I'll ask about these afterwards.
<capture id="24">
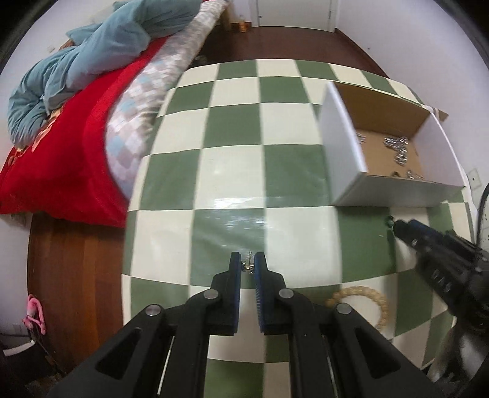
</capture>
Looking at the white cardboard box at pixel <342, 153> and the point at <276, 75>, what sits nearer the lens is the white cardboard box at pixel <342, 153>.
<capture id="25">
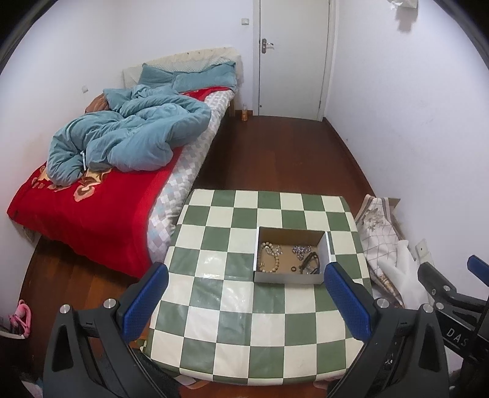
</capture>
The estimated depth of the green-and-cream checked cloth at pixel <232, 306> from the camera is 16 inches.
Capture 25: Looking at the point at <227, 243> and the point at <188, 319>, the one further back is the point at <227, 243>.
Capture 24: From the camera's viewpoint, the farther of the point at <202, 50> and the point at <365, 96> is the point at <202, 50>.
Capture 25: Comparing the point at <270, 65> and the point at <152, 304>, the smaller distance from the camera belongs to the point at <152, 304>.
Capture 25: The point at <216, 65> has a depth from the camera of 65 inches.
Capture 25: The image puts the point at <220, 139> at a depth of 71 inches.
